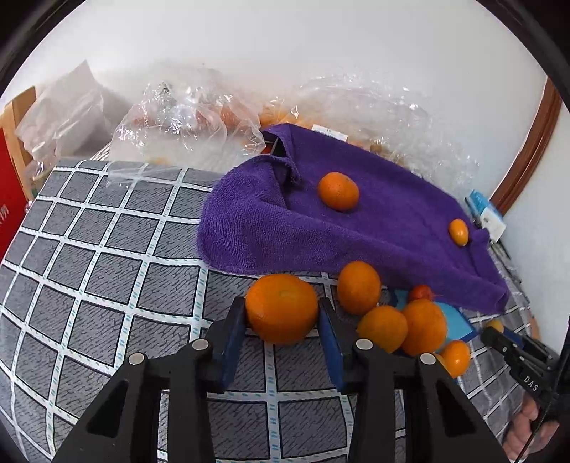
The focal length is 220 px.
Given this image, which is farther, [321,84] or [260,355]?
[321,84]

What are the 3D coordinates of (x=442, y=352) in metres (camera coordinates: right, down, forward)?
(0.123, 0.081, 0.121)

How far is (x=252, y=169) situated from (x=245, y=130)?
9.5 cm

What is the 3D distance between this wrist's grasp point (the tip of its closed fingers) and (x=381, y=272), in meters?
0.081

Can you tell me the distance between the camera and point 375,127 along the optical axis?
33.6 cm

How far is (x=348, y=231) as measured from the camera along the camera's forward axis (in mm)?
139

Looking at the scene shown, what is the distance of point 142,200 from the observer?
153 millimetres

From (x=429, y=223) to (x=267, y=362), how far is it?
0.285 metres

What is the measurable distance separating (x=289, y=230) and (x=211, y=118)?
184mm

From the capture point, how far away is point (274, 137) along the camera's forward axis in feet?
0.868

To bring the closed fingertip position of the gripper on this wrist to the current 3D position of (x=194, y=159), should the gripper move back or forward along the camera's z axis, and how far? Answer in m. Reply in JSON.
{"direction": "forward", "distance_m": 0.067}

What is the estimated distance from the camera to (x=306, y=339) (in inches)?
4.83

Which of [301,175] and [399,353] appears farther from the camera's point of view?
[301,175]

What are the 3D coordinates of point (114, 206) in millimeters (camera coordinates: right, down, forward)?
(-140, -33, 140)

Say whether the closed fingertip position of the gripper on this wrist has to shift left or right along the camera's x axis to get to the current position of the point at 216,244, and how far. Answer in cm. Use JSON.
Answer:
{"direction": "left", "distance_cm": 4.0}

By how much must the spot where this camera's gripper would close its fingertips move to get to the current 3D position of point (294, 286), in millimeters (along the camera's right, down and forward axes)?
(6, -15, -21)

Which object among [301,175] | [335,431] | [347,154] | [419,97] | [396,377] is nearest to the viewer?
[396,377]

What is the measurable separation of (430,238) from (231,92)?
1.105ft

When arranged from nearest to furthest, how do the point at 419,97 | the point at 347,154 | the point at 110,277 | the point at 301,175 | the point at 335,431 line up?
the point at 335,431 → the point at 110,277 → the point at 301,175 → the point at 347,154 → the point at 419,97

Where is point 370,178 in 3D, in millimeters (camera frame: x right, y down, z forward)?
(127, -98, 289)

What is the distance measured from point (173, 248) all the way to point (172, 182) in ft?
0.238

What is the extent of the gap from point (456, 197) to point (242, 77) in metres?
0.518

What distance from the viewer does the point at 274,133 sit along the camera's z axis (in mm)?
235

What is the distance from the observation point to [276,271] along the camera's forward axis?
0.146 m

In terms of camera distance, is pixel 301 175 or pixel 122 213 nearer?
pixel 122 213

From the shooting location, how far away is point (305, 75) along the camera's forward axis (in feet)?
1.008

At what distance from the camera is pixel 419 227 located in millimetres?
243
